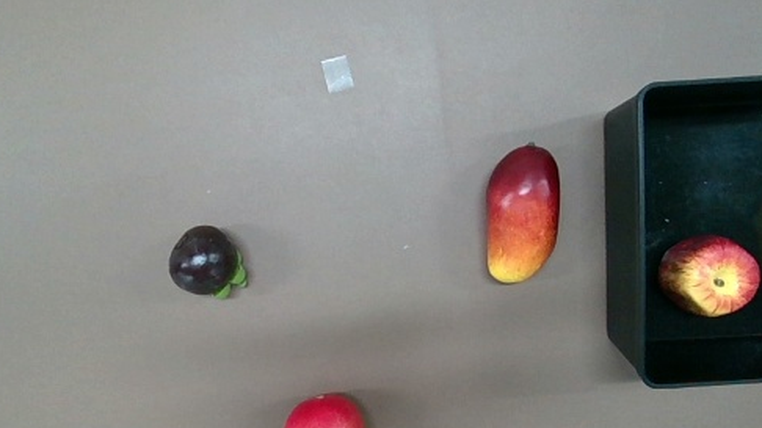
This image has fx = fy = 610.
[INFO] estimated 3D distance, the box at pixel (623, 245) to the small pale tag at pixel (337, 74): 292 mm
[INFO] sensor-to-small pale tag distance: 554 mm
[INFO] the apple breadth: 71 mm
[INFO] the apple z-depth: 506 mm
